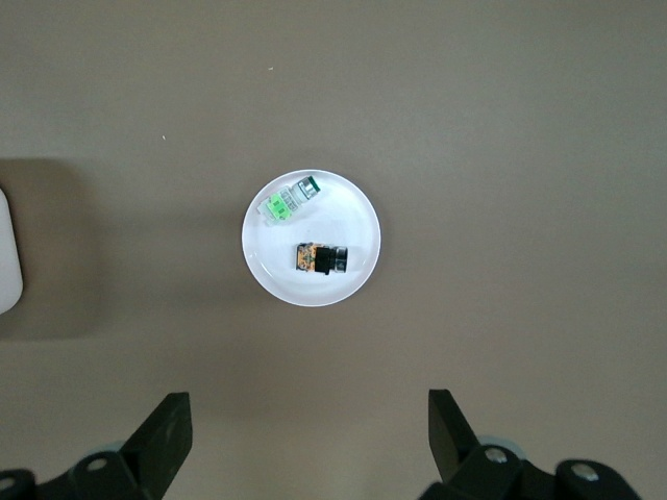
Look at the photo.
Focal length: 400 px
Operator: Would a ruler show the plate at x=339, y=218 as wider than 25cm? Write 1 for yes and 0 for no.
Robot: 0
